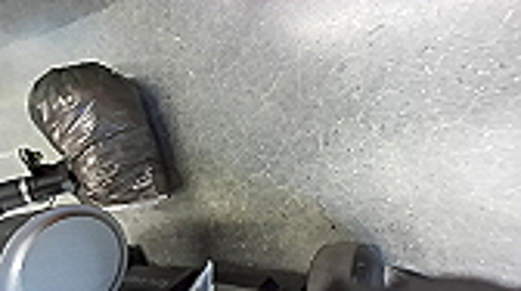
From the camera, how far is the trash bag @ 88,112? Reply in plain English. Roughly 49.8 cm from the viewpoint.
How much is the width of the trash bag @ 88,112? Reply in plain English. That'd be about 17.4 cm.
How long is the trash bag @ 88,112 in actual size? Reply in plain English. Probably 26.7 cm.
